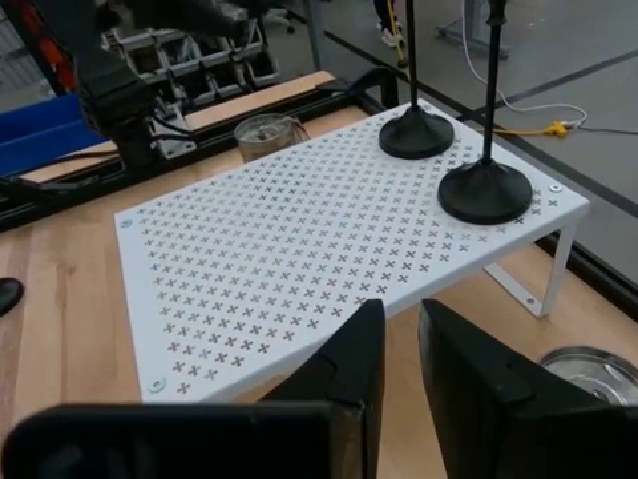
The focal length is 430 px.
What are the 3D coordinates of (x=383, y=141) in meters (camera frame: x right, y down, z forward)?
(0.059, -0.089, 0.388)

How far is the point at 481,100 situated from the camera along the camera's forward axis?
2.385 metres

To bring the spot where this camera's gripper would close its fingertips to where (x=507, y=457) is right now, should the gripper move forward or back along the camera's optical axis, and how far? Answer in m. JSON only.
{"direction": "back", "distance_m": 0.053}

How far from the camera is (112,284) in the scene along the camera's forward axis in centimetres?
53.1

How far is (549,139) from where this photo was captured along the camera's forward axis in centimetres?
200.1

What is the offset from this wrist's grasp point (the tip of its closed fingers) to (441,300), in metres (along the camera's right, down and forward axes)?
(0.103, 0.042, 0.313)

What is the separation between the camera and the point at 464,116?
2292mm

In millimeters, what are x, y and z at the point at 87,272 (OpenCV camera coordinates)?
(-285, 40, 556)

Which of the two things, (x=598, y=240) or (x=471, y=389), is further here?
(x=598, y=240)

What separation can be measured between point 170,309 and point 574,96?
2.609 metres

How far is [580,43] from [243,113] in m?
2.923

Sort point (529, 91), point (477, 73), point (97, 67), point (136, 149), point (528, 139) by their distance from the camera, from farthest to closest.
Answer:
point (477, 73) → point (529, 91) → point (528, 139) → point (136, 149) → point (97, 67)

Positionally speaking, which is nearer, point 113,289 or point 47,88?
point 113,289

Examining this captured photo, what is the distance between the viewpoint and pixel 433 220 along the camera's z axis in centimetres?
30.9

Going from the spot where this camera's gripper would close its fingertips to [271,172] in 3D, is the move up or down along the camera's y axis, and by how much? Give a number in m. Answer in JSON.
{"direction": "up", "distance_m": 0.080}

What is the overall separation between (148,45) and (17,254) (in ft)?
5.745

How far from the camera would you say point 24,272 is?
579 mm

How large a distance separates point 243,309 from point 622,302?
0.337 metres

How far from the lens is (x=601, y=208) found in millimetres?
1599

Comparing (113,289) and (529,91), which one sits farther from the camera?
(529,91)

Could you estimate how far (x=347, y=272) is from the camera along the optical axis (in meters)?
0.287

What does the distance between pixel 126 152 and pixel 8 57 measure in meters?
2.299

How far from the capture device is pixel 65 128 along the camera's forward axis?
2055 mm

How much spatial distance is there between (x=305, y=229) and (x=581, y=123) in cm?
224.9

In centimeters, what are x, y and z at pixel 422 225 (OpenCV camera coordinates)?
(7.5, -1.0, 30.8)

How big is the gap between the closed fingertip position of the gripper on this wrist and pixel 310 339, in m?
0.153

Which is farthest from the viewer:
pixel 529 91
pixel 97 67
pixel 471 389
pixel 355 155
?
pixel 529 91
